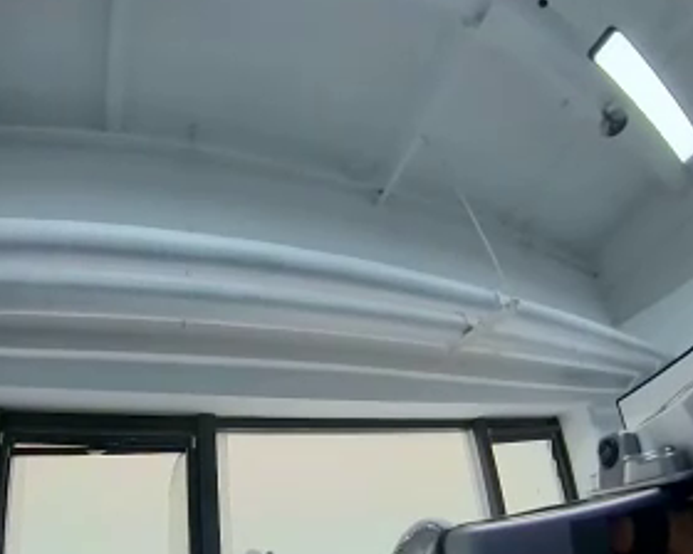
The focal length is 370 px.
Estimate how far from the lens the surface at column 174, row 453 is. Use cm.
135.1 centimeters
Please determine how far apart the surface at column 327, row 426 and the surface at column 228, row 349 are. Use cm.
68.3 centimeters
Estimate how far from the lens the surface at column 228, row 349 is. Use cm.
147.4 centimeters
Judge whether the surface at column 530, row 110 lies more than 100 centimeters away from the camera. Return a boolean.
true
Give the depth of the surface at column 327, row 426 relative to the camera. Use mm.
1781 millimeters
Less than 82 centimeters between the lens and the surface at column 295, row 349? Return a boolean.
false
